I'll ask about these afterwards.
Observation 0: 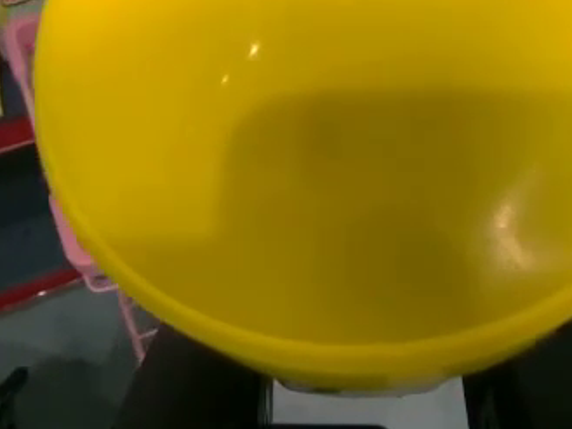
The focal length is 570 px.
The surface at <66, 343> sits 117 cm from the camera.
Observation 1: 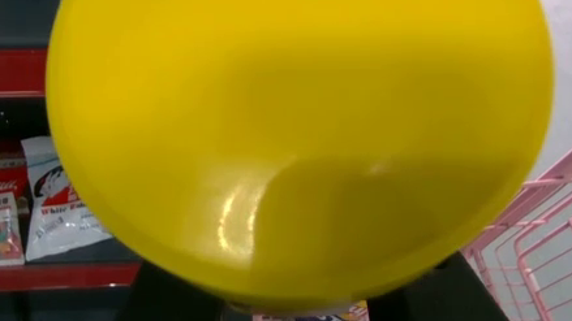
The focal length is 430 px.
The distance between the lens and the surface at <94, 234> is 66 cm.
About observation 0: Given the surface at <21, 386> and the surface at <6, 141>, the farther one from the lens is the surface at <21, 386>.
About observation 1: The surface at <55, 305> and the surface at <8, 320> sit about 11 cm from each other.
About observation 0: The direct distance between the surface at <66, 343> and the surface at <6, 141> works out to 52 cm.
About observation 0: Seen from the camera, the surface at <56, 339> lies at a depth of 117 cm.
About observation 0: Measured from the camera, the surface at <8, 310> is 116 cm away.
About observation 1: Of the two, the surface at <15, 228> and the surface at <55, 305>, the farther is the surface at <55, 305>.
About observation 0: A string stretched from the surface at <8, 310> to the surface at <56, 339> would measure 11 cm.
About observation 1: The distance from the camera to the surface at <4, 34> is 34 cm.
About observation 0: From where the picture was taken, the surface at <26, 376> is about 115 cm away.
